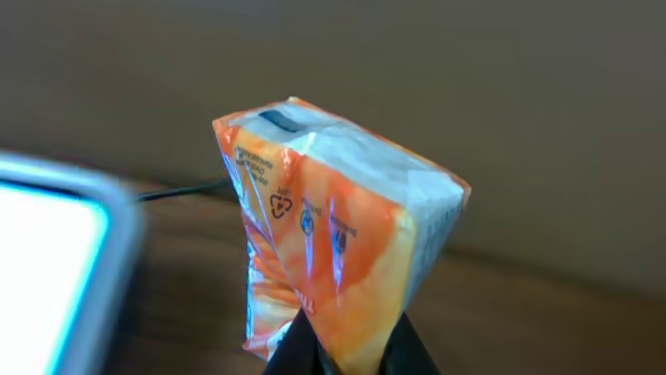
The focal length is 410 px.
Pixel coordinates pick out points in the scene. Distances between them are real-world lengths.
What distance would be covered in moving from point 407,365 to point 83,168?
280 mm

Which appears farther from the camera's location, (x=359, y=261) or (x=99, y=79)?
(x=99, y=79)

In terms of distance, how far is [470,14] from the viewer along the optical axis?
17.9 cm

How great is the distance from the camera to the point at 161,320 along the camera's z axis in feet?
0.77

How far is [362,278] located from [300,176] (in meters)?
0.02

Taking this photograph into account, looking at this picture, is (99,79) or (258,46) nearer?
(258,46)

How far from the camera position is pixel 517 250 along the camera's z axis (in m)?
0.32

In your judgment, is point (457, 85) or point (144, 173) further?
point (144, 173)

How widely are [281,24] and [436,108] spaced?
0.09m

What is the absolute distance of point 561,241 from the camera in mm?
303

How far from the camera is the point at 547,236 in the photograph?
301mm

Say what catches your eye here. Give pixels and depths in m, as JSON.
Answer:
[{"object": "orange packet", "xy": [333, 241], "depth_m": 0.065}]

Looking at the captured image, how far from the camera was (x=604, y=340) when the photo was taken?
307 mm

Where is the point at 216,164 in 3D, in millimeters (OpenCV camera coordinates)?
(-76, -16, 272)

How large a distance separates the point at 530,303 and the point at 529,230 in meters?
0.06

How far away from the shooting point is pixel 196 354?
229mm

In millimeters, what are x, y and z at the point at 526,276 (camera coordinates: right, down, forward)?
(158, 73, 324)

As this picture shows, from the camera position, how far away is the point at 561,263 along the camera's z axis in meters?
0.33
